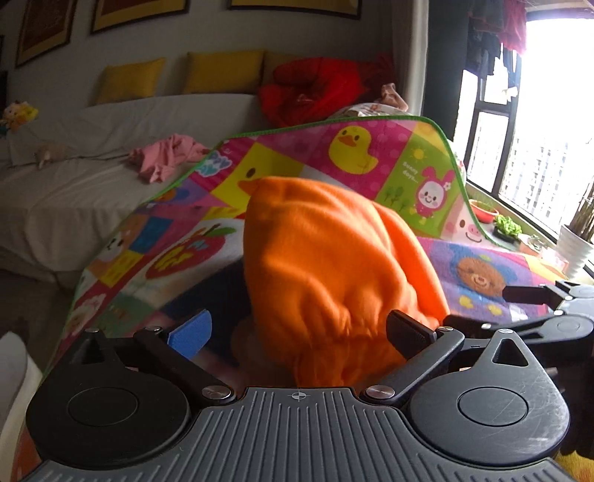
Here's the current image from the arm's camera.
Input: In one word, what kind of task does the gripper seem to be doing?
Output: Tidying
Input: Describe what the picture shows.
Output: A gripper faces a bunched-up piece of orange fabric in front of a colourful cartoon mat, in a living room with a sofa and a bright window.
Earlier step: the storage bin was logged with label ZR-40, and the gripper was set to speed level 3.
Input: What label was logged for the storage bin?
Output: Label ZR-40
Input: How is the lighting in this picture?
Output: The room is fairly dim while the window on the right is overexposed.
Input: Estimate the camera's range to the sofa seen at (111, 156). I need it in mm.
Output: about 1025 mm
